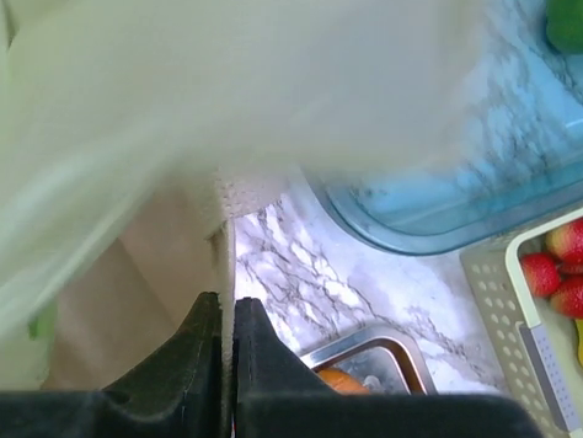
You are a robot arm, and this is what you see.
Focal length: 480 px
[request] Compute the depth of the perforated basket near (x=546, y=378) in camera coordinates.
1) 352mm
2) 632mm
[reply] 1
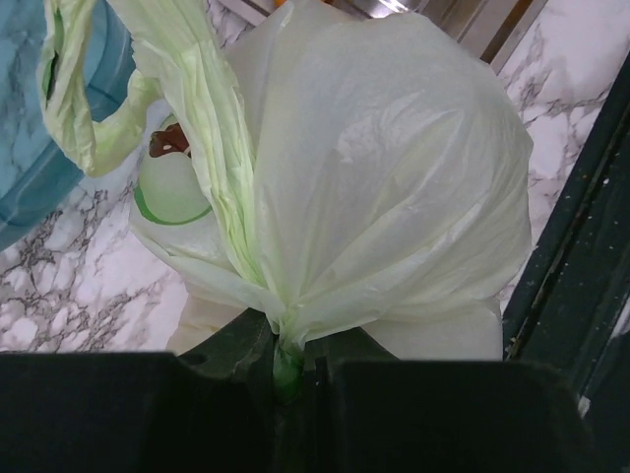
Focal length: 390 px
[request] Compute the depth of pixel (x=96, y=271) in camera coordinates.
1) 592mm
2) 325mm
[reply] 2
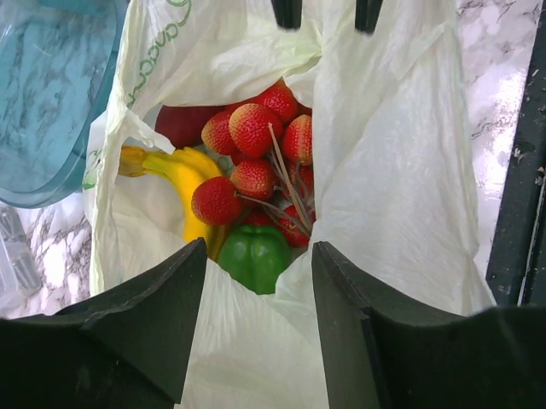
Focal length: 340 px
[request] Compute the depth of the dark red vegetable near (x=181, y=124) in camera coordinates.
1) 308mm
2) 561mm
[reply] 1
